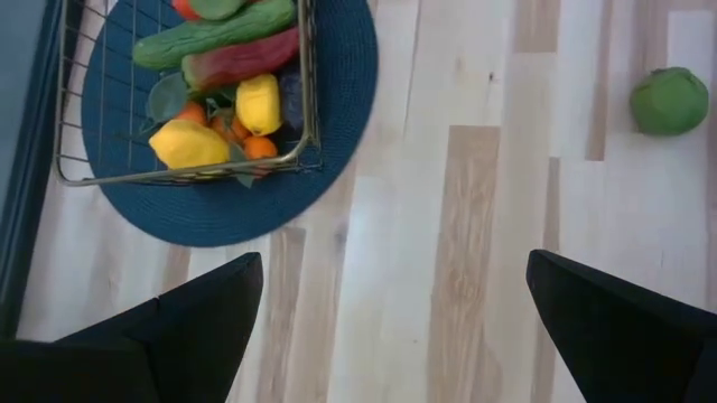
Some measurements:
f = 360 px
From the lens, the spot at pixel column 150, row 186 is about 0.42 metres away.
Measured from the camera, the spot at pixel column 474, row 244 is 0.33 metres away.
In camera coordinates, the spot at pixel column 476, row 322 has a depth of 0.32 metres.
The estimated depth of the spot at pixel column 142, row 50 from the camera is 0.35 metres.
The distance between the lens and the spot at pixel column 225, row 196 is 0.39 metres.
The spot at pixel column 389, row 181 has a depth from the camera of 0.36 metres.
